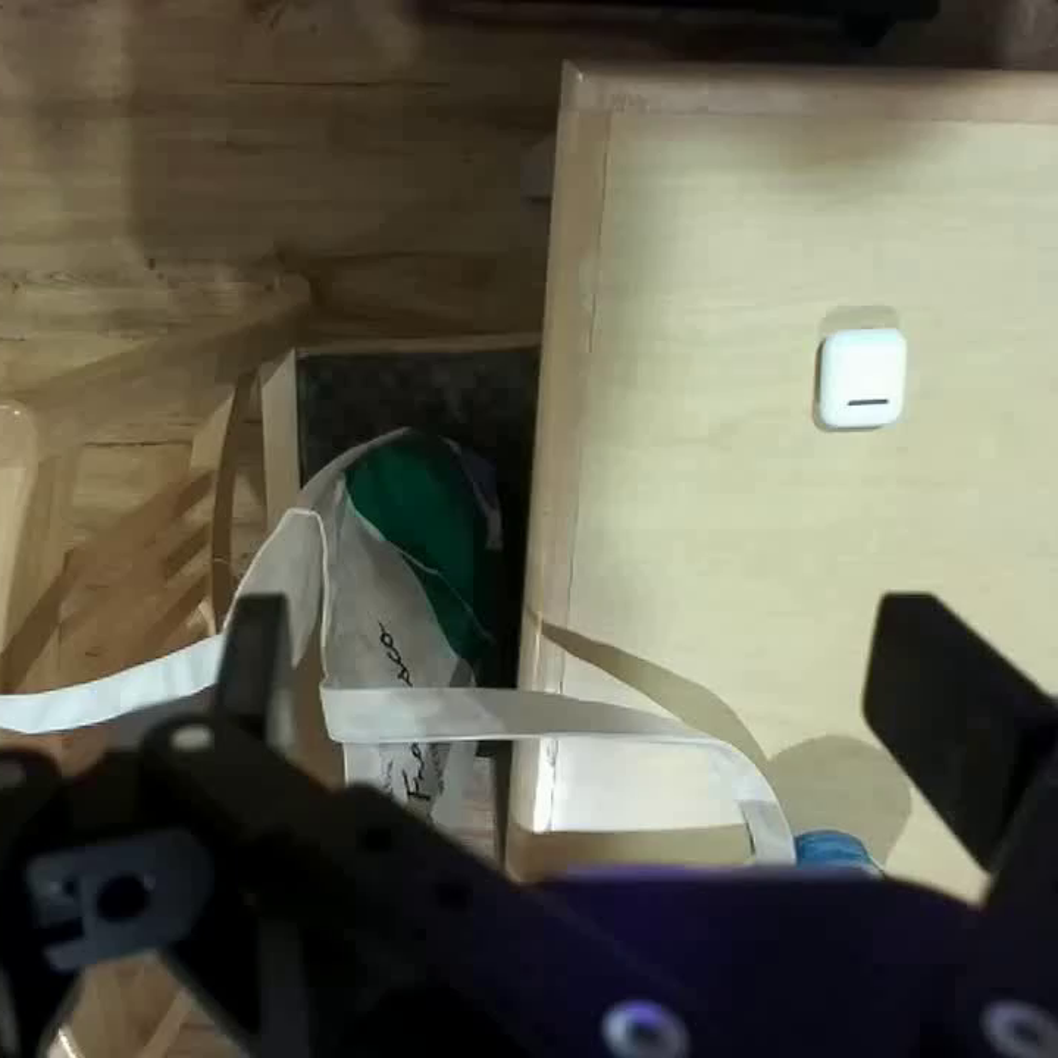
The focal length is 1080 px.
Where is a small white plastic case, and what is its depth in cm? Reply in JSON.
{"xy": [866, 354], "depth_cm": 57.8}
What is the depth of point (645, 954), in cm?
8.6
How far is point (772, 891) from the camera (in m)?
0.10
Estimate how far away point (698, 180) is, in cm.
57.2
